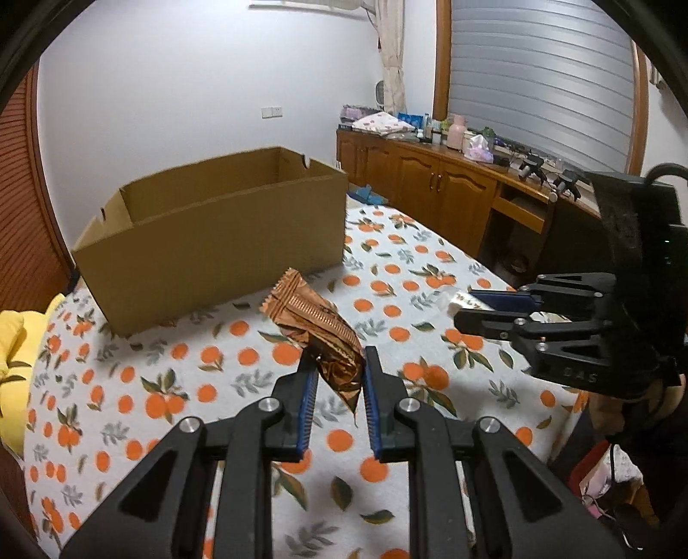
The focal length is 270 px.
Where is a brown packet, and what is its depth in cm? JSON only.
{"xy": [304, 317], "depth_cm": 10.4}
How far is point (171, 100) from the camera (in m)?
1.224
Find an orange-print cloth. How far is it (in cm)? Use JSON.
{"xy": [132, 394], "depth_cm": 17.5}
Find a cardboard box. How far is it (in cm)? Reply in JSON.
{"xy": [185, 239], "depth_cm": 21.3}
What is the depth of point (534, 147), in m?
1.120
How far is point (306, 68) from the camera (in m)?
1.575
